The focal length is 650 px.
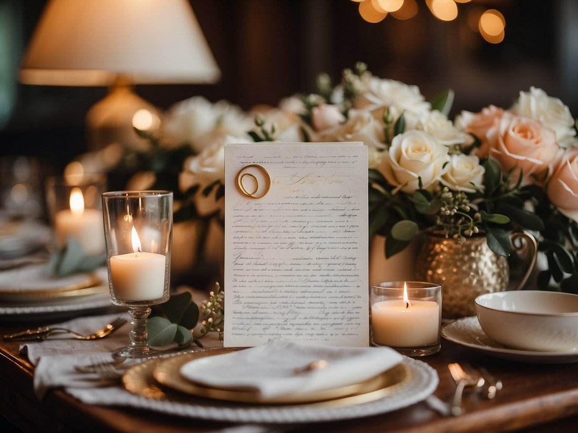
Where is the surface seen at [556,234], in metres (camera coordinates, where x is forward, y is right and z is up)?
(1.02, 0.42, -0.03)

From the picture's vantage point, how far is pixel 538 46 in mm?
3755

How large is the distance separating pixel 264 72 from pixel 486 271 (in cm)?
455

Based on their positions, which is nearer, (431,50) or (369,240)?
(369,240)

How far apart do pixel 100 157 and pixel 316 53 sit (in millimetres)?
2995

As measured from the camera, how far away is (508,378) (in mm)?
754

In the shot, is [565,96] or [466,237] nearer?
[466,237]

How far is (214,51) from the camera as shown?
540 centimetres

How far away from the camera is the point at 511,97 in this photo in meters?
3.96

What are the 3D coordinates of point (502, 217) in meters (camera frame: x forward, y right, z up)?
(0.93, 0.30, 0.00)

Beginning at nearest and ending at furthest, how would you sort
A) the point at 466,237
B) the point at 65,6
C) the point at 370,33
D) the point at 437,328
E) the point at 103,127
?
the point at 437,328, the point at 466,237, the point at 65,6, the point at 103,127, the point at 370,33

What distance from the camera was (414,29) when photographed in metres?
4.37

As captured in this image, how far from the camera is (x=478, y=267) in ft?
3.19

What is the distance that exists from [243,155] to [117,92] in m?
1.29

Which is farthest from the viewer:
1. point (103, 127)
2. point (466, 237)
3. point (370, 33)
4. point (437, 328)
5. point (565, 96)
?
point (370, 33)

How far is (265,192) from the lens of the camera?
876 millimetres

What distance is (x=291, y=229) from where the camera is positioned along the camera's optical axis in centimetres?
88

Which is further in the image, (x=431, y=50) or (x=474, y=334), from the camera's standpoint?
(x=431, y=50)

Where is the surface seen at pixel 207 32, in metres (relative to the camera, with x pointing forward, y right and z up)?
(5.34, -0.67, 1.53)

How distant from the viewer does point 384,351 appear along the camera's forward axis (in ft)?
2.31

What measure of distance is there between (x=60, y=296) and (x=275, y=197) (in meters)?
0.47

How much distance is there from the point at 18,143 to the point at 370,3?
2.65 m

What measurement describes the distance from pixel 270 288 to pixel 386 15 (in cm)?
397
